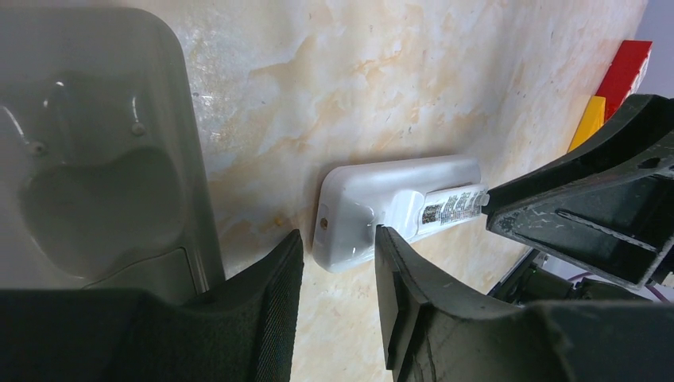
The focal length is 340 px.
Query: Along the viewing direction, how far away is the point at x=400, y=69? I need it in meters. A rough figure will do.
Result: 0.16 m
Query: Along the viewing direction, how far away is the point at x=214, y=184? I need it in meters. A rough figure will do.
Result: 0.12 m
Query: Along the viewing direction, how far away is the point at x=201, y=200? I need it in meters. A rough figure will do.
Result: 0.10 m
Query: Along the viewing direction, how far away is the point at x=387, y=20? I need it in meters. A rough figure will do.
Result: 0.14 m
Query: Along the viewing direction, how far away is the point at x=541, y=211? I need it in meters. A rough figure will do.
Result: 0.19 m
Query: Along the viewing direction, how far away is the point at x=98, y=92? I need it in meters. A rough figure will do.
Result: 0.07 m
